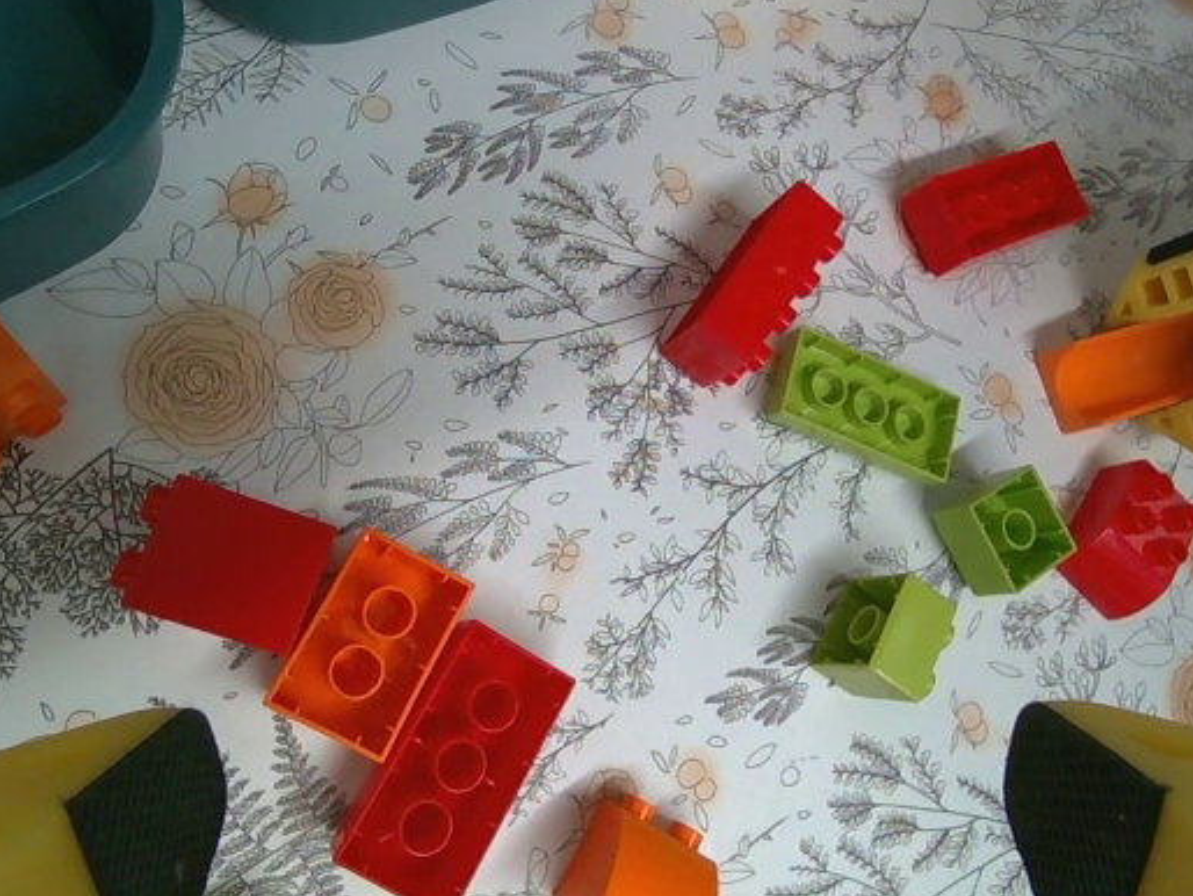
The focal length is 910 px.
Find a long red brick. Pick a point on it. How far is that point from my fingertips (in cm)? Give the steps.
Where the fingertips would meet: pixel (612, 747), depth ~ 9.4 cm
Long red brick: pixel (456, 769), depth ~ 22.1 cm
Forward = object depth - fingertip depth = 22.1 - 9.4 = 12.7 cm
Right of the fingertips ~ -3.6 cm
Down from the fingertips ~ 5.2 cm
Total distance = sqrt(forward**2 + right**2 + down**2) = sqrt(12.7**2 + (-3.6)**2 + 5.2**2) = 14.2 cm
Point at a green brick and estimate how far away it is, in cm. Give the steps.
Position in the image: (883, 634)
Edges: (863, 694), (907, 575)
Size in the image = sqrt((907 - 863)**2 + (694 - 575)**2) = 127 px
Actual size ~ 3.9 cm
Depth = focal length * actual size / size in the image = 910 * 3.9 / 127 = 27.9 cm
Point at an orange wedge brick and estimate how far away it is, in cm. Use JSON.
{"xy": [639, 885], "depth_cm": 22.2}
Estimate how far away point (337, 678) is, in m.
0.218
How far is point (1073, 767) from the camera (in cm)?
8.1
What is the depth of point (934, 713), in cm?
28.9
